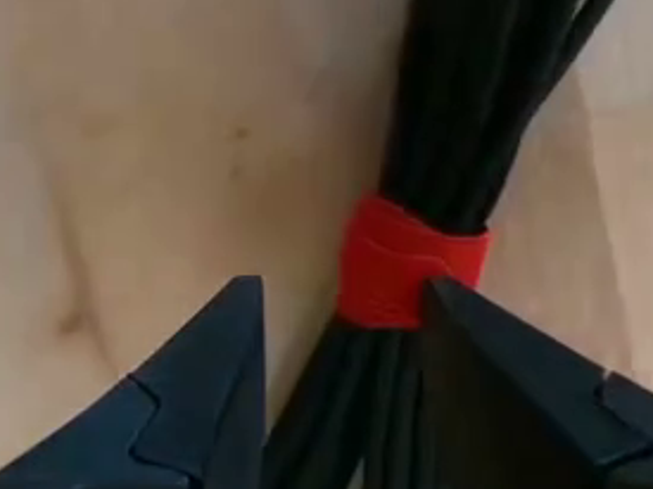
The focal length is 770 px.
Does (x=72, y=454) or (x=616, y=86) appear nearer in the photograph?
(x=72, y=454)

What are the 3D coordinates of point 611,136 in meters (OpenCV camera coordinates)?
(0.046, -0.018, 0.127)

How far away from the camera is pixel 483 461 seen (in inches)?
3.53

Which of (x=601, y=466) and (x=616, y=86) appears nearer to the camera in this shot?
(x=601, y=466)

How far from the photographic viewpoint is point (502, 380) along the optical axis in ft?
0.270

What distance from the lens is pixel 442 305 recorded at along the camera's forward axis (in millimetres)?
102

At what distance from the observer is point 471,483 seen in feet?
0.307

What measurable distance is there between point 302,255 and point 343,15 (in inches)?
1.52

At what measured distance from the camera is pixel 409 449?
0.125 meters

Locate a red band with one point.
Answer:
(416, 259)

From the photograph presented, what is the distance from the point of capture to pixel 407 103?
4.62 inches

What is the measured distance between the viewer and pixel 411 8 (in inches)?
4.63

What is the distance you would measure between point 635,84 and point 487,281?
0.129ft

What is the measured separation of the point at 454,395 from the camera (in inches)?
3.83

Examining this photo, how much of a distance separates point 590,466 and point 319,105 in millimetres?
72

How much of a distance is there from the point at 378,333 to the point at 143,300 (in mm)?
39

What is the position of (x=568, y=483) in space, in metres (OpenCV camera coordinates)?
(0.021, 0.021, 0.071)
